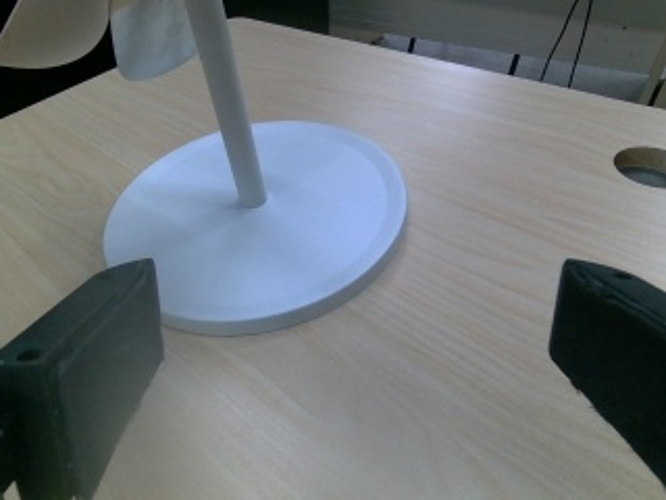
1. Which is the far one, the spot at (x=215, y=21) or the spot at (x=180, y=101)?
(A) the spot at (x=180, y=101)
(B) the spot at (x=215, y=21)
A
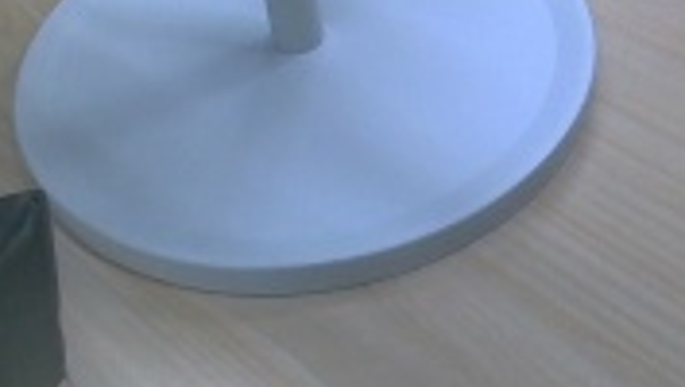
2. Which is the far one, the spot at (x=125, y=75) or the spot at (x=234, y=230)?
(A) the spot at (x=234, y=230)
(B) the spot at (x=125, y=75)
B
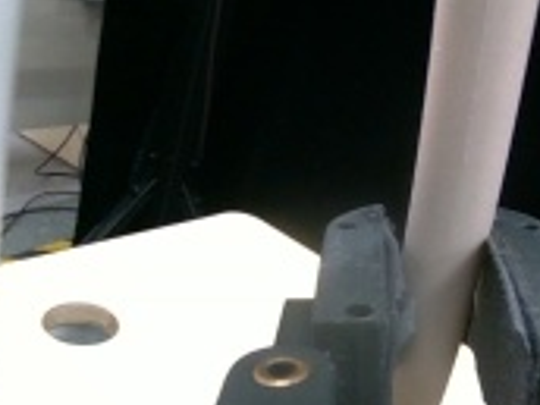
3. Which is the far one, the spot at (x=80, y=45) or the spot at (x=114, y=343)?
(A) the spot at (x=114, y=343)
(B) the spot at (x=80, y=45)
B
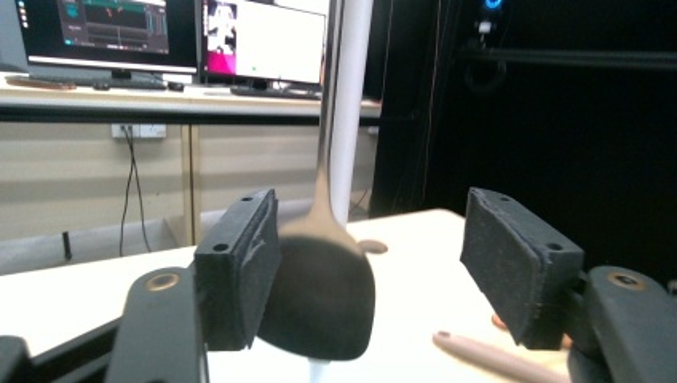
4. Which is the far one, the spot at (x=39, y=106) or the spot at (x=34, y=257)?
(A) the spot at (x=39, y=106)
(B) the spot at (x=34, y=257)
B
